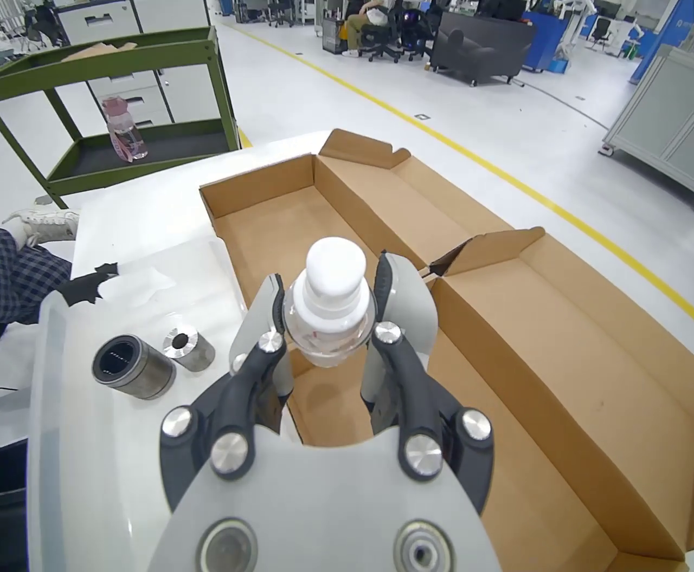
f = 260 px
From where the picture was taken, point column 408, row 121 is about 2.133 m away.
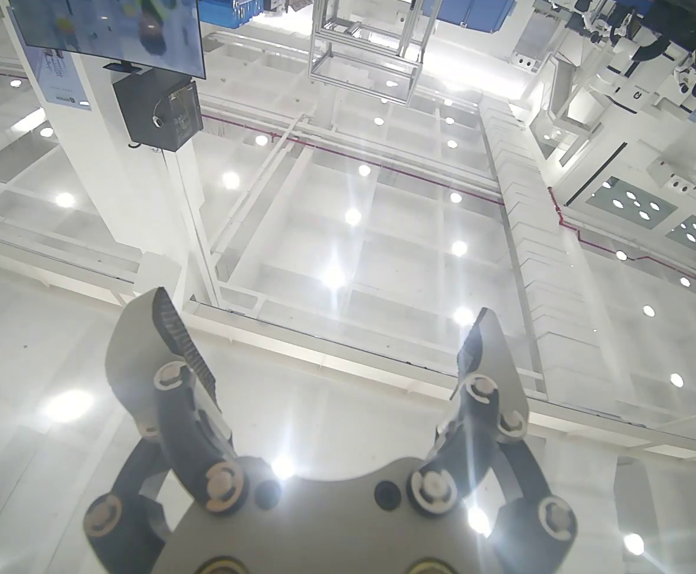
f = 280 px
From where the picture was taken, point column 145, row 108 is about 1.167 m away.
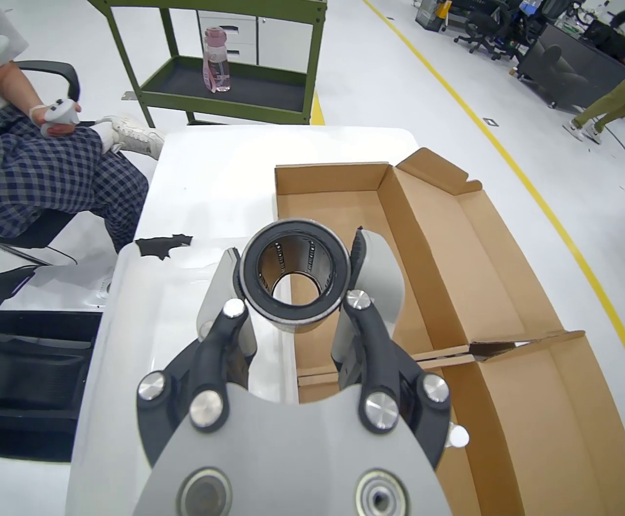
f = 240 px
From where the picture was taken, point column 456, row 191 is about 0.488 m away.
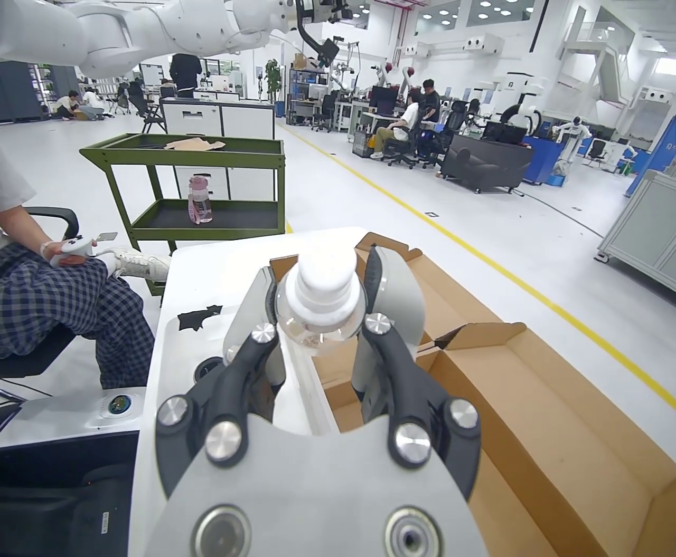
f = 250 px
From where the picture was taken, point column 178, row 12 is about 0.417 m away.
